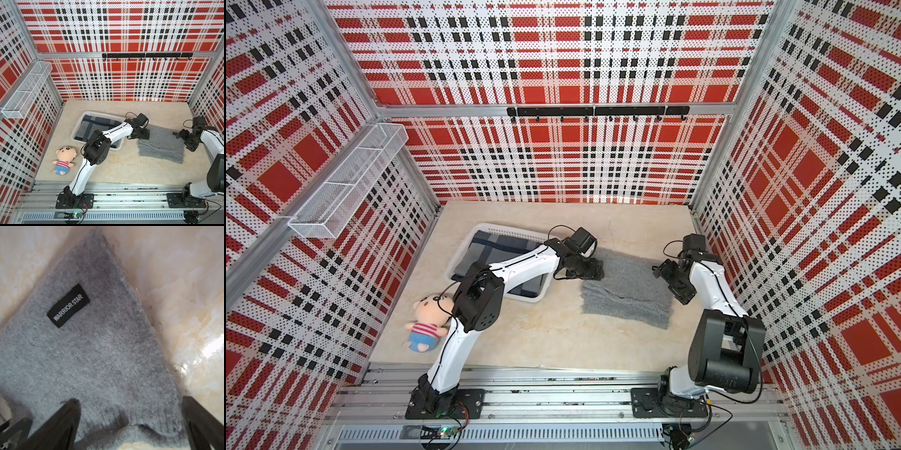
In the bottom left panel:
The gap from the gripper tips to the black label near (68, 305) is around 119 mm.
